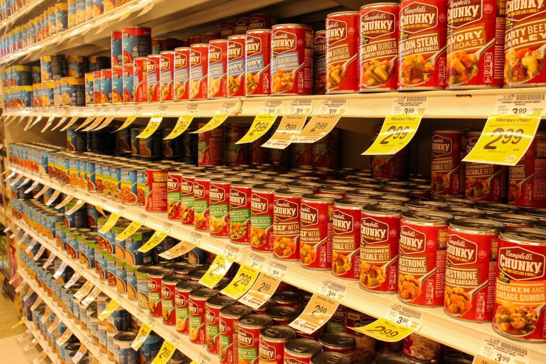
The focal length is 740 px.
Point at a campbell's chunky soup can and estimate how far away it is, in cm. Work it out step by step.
Location: (471, 269)
Endpoints: (467, 320), (474, 219)
Span in pixels = sqrt((474 - 467)**2 + (320 - 219)**2) = 101 px
True span ~ 12.2 cm
Distance = focal length * true span / span in pixels = 740 * 12.2 / 101 = 89.4 cm
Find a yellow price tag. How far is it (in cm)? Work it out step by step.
Location: (504, 139)
Endpoints: (463, 161), (540, 118)
Span in pixels = sqrt((540 - 463)**2 + (161 - 118)**2) = 88 px
True span ~ 9.6 cm
Distance = focal length * true span / span in pixels = 740 * 9.6 / 88 = 80.7 cm
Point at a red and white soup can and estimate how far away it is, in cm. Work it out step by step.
Location: (291, 59)
Endpoints: (291, 24), (291, 94)
Span in pixels = 94 - 24 = 70 px
True span ~ 10.7 cm
Distance = focal length * true span / span in pixels = 740 * 10.7 / 70 = 113.1 cm
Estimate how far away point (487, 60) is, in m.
0.88
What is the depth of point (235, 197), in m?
1.24
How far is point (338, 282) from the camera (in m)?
1.04
